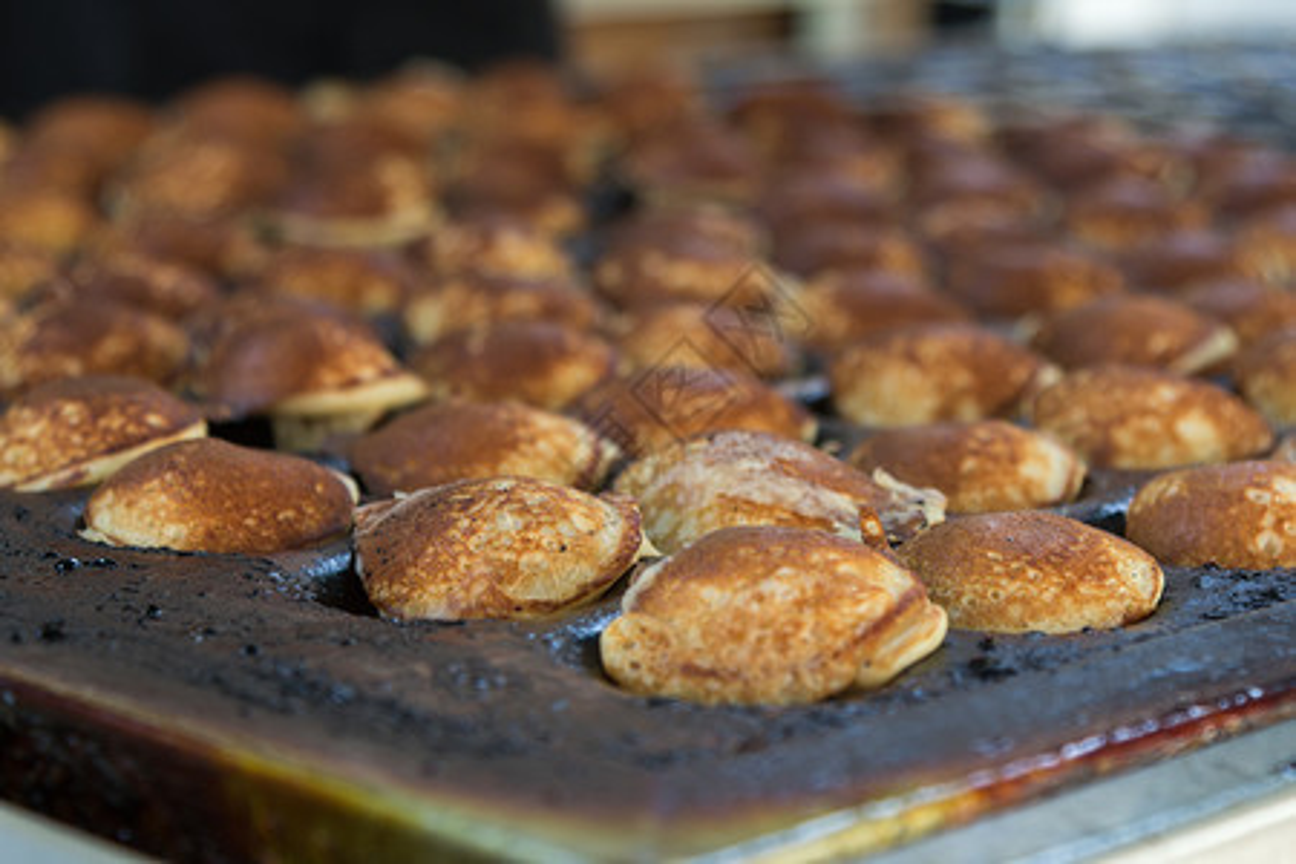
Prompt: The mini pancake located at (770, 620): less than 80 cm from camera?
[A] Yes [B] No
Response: A

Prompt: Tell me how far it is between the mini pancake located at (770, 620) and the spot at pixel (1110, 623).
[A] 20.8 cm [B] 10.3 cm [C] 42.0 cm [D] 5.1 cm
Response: D

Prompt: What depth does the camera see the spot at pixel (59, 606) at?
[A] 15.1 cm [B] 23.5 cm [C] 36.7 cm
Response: C

